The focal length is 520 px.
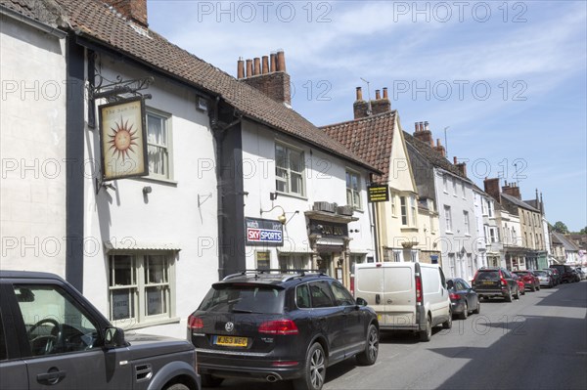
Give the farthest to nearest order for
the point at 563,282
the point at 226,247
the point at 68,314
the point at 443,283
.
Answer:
the point at 563,282, the point at 443,283, the point at 226,247, the point at 68,314

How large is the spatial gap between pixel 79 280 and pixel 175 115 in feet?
14.7

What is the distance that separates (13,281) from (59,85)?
6007 mm

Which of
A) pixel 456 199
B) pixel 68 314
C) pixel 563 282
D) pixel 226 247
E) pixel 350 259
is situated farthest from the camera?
pixel 563 282

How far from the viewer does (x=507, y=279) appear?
2683 cm

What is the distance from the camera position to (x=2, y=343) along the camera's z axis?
3.76 meters

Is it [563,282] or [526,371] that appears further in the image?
[563,282]

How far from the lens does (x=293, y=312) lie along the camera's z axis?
786cm

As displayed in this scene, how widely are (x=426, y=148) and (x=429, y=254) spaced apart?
36.1 feet

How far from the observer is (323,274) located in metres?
9.71

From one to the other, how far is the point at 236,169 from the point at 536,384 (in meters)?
8.22

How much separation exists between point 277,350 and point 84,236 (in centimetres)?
410

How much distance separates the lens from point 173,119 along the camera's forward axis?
38.5 ft

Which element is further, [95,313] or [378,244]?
[378,244]

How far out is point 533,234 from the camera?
69.6 m

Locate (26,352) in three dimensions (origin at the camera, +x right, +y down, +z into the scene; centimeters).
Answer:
(-200, 118, 391)

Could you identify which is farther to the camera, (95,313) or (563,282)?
(563,282)

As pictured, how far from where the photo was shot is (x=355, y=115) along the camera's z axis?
3045 cm

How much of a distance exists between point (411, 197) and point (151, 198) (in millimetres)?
19131

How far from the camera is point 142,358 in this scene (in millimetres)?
4930

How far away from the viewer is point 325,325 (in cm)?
851

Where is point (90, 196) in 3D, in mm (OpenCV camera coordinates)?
(-3666, 35, 9422)

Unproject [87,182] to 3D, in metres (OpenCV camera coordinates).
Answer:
(-3.71, -0.23, 9.39)
